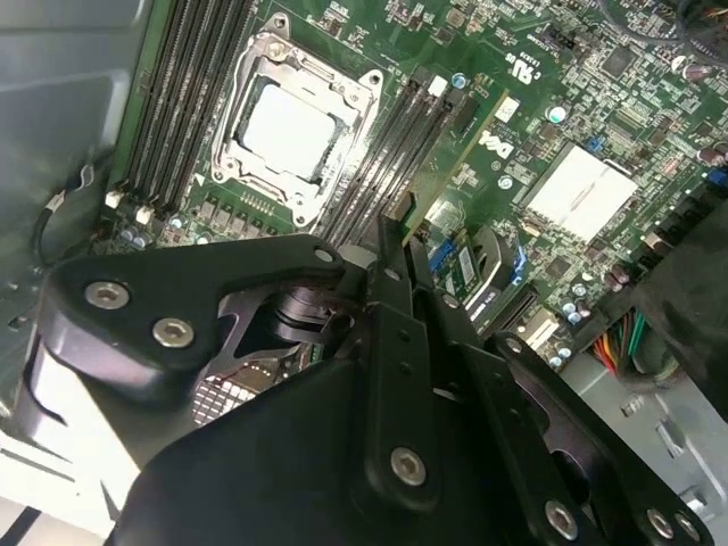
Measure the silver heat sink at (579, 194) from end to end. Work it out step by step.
True size ≈ 4.1 cm
Edge pixels: (556, 225), (604, 163)
Apparent size = √((604 − 556)² + (225 − 163)²) = 78 px
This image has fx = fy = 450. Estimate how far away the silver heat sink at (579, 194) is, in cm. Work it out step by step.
Distance from the camera = focal length × true size / apparent size = 450 × 4.1 / 78 = 23.7 cm
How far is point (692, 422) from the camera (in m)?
0.215
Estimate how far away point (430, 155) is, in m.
0.250
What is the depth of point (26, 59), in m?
0.176
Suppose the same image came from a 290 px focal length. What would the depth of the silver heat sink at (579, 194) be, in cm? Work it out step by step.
Distance from the camera = focal length × true size / apparent size = 290 × 4.1 / 78 = 15.2 cm
